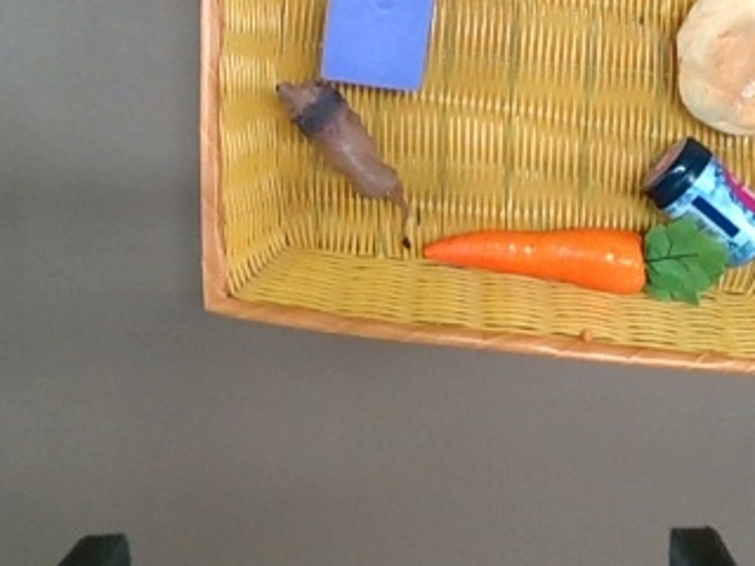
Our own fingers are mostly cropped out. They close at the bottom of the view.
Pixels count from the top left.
Prompt: teleop check: sideways distance from claw to the orange carrot?
Response: Something like 9.0 centimetres to the right.

Prompt: If you want to line up with the purple cube, is it a left or a right move?
Response: Confirmed: left.

Prompt: What's the planar correction from the current tool axis to the small can?
Response: 14.9 centimetres to the right and 3.1 centimetres up to line up with the small can.

Prompt: What's the range from the camera to the purple cube?
Response: I'd estimate 53.1 centimetres.

